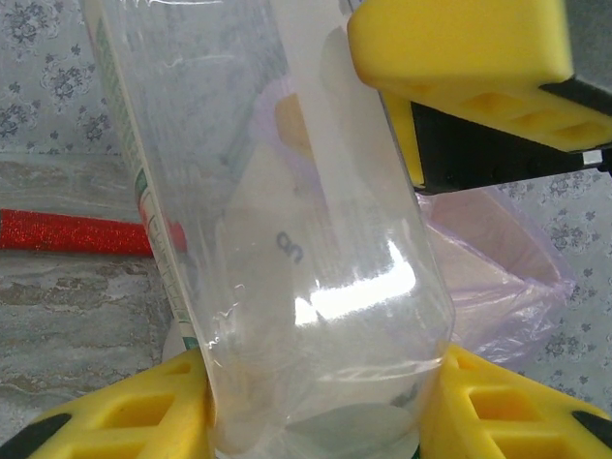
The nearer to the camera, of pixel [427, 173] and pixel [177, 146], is pixel [177, 146].
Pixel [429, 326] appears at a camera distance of 7 cm.
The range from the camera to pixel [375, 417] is 7 cm.
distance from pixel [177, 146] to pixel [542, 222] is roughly 65 cm
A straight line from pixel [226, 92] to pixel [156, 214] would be 3 cm long.
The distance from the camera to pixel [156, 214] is 7 cm.
